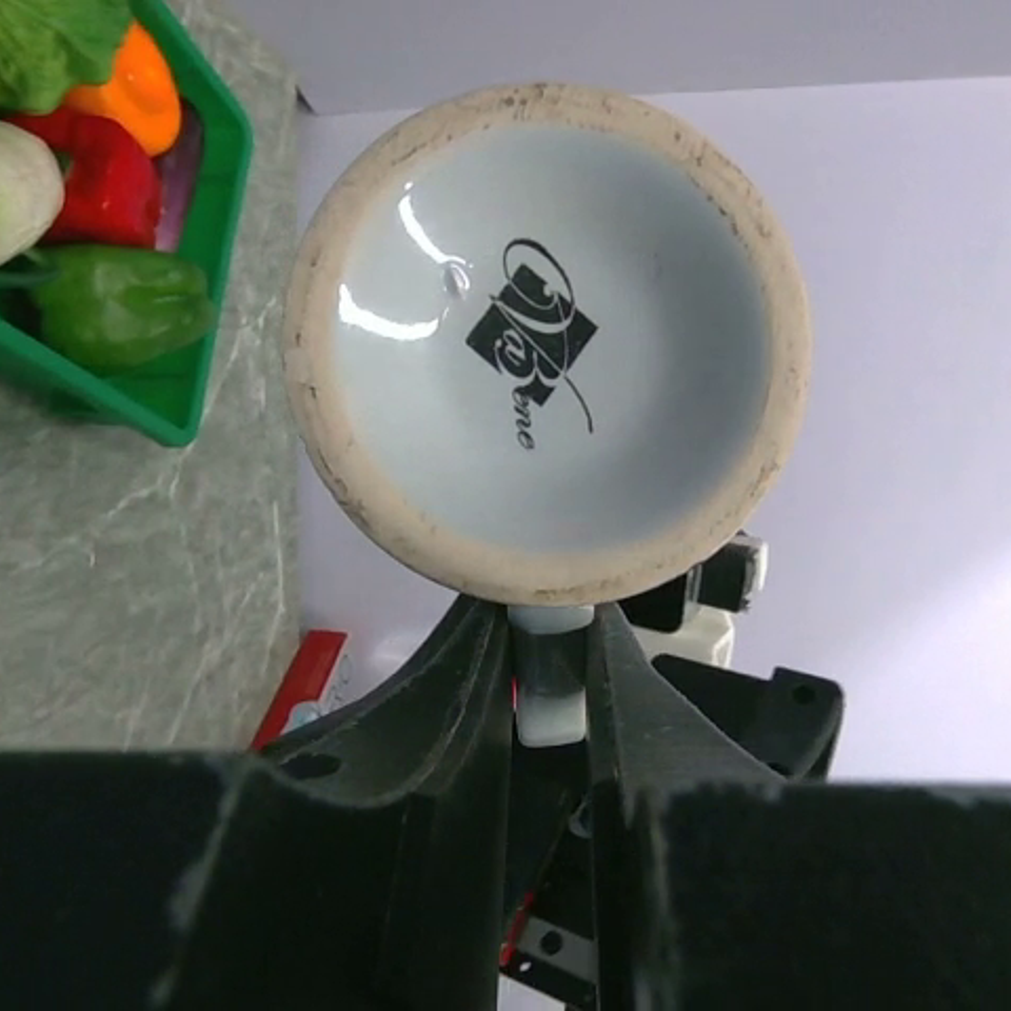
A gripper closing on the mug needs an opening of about 6.7 centimetres.
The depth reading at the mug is 11.0 centimetres.
